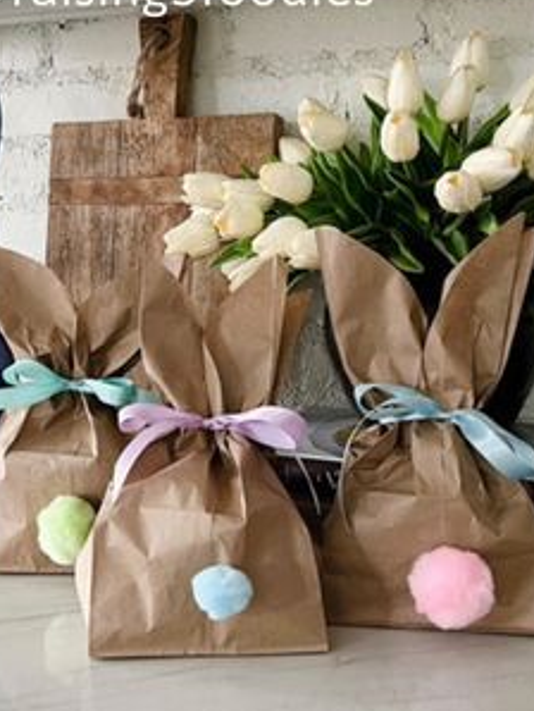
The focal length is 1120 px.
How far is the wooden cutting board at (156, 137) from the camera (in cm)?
117.8
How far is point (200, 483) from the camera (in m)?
0.735
